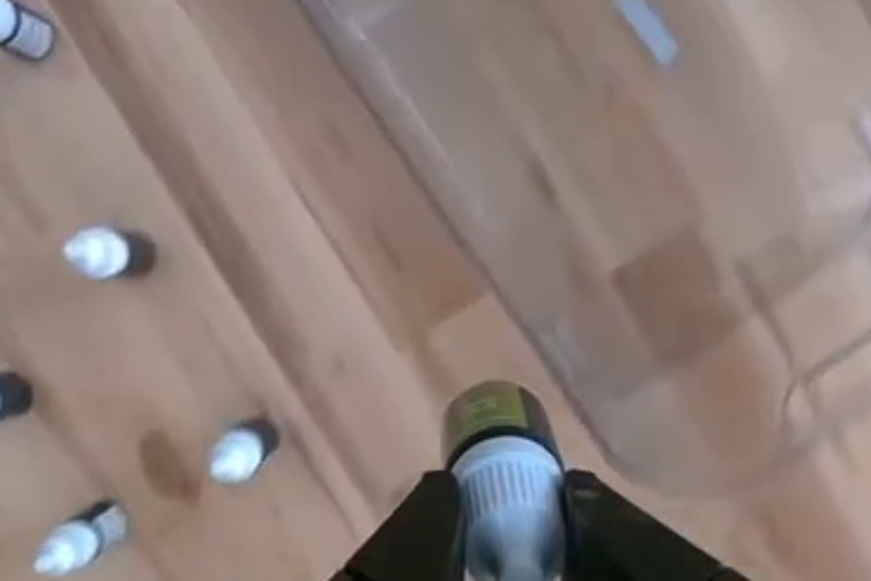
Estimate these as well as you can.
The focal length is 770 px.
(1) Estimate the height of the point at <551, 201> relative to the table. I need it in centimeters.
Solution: About 0.0 centimetres
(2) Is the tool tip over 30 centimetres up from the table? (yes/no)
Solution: No
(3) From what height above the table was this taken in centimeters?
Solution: About 30.7 centimetres
